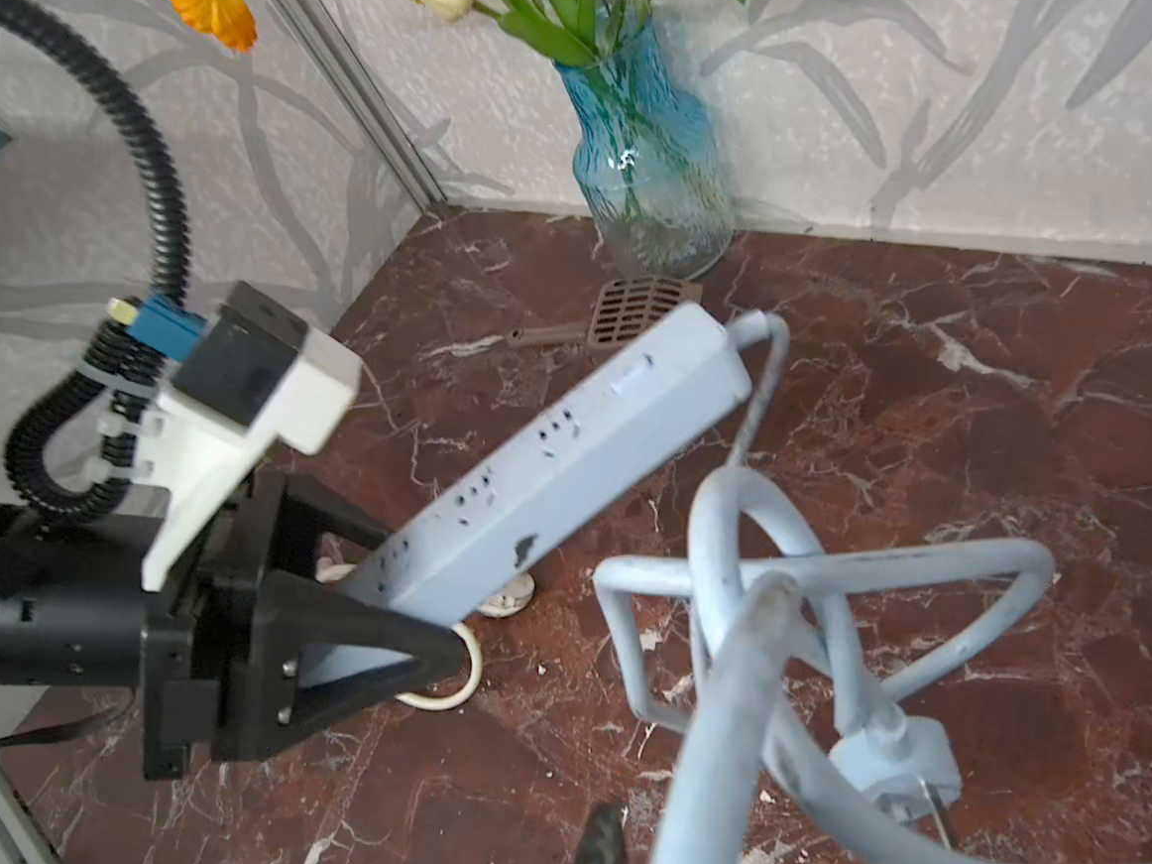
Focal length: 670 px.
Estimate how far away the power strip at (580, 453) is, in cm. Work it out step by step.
Physical size ≈ 16.2 cm
Endpoints: (384, 606), (730, 338)
Size in the image = √((730 − 384)² + (606 − 338)²) = 438 px
Distance = focal length × physical size / size in the image = 670 × 16.2 / 438 = 24.8 cm
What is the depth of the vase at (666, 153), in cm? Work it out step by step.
Physical size ≈ 12.0 cm
Endpoints: (582, 191), (712, 133)
Size in the image = √((712 − 582)² + (191 − 133)²) = 142 px
Distance = focal length × physical size / size in the image = 670 × 12.0 / 142 = 56.6 cm
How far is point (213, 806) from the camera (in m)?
0.507
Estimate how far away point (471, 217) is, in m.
0.820
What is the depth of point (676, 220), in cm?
58.6
